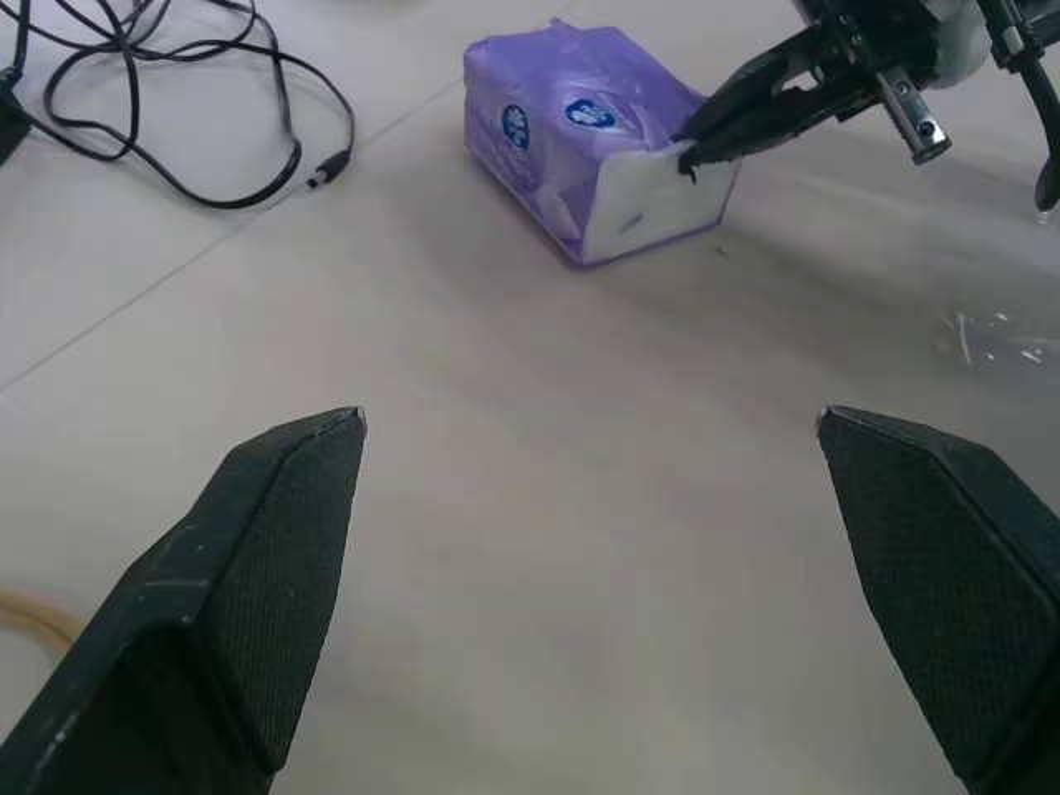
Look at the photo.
how long is the tissue pack actually, not in the image Answer: 13.3 centimetres
the tissue pack how wide Answer: 9.2 centimetres
Distance of the tissue pack from the lens? Answer: 28.3 centimetres
